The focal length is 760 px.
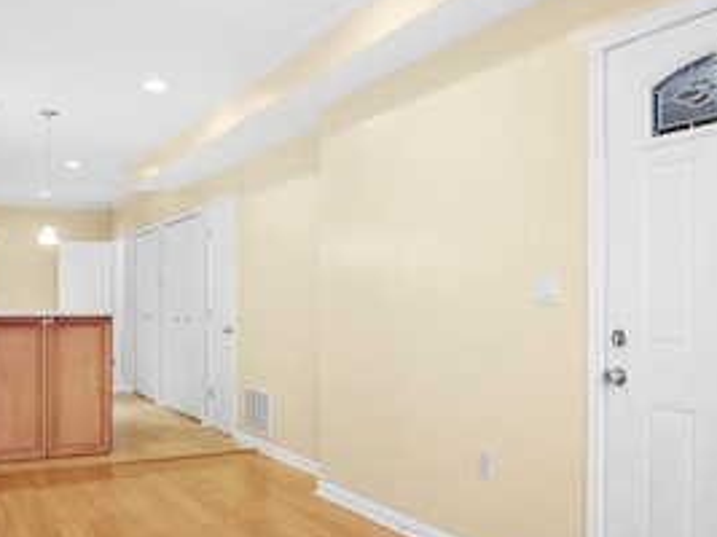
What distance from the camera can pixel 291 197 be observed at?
18.9 feet

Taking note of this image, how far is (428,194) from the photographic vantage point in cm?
388

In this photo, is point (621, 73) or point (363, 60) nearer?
point (621, 73)

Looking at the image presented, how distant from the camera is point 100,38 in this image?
15.1ft

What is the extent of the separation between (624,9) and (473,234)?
1159 mm

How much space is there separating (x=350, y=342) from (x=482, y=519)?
1537mm

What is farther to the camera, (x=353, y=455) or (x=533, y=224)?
(x=353, y=455)

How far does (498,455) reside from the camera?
3.30 metres

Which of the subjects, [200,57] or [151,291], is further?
[151,291]

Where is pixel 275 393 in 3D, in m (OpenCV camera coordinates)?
(-0.65, 1.00, 5.94)

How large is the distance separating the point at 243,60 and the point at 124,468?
3041mm

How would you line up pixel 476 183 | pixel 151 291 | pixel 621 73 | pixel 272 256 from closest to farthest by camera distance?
pixel 621 73 → pixel 476 183 → pixel 272 256 → pixel 151 291

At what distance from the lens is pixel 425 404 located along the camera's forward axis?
383 cm

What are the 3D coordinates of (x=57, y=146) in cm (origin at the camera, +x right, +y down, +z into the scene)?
(-285, -114, 747)

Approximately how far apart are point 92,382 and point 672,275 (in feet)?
15.7

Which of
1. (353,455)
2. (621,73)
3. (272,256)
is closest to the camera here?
(621,73)

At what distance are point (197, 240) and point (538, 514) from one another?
5.30 metres

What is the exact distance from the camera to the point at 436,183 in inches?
150

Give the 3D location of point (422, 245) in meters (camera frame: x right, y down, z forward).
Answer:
(0.34, -0.11, 3.91)

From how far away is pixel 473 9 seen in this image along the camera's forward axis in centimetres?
333

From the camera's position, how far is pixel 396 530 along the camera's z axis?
394cm

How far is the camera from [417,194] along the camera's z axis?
13.0ft

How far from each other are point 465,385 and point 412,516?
834 mm
